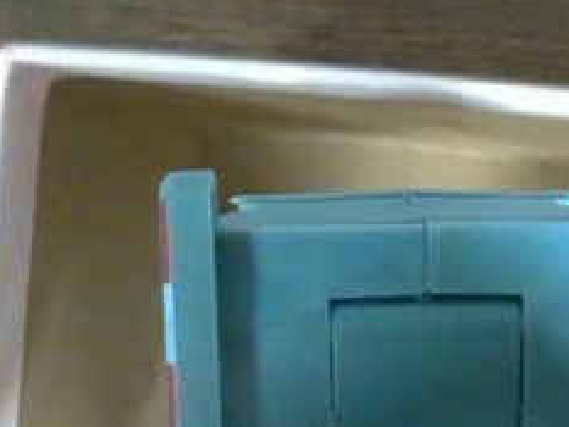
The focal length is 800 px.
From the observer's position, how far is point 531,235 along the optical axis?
75 millimetres

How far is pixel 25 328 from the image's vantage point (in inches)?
5.19

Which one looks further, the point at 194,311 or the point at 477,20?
the point at 477,20

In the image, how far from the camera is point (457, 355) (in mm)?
77

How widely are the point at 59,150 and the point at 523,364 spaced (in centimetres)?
9.0

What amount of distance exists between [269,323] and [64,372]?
8.3cm

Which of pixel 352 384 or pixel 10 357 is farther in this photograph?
pixel 10 357

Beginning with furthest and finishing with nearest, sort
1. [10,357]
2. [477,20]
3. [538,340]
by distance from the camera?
[477,20], [10,357], [538,340]

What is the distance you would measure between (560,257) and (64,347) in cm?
10.0

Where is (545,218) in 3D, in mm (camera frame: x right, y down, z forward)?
(26, 0, 75)

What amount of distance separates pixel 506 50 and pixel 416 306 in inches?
5.88

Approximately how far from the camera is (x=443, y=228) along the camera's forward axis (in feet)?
0.247

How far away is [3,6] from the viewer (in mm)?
235

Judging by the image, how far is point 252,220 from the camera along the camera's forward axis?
0.265ft

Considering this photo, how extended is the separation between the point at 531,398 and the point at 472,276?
14mm

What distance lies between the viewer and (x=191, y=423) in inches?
3.04

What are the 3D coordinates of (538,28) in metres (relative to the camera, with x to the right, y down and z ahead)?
(0.068, -0.050, 0.206)

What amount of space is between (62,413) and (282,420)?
0.272ft

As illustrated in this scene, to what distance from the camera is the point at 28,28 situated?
23.4cm

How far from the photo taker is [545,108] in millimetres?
115

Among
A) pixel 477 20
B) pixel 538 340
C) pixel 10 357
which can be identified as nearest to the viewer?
pixel 538 340

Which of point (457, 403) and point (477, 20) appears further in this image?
point (477, 20)

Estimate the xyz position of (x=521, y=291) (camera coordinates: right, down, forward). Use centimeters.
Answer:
(2.3, 0.8, 7.5)
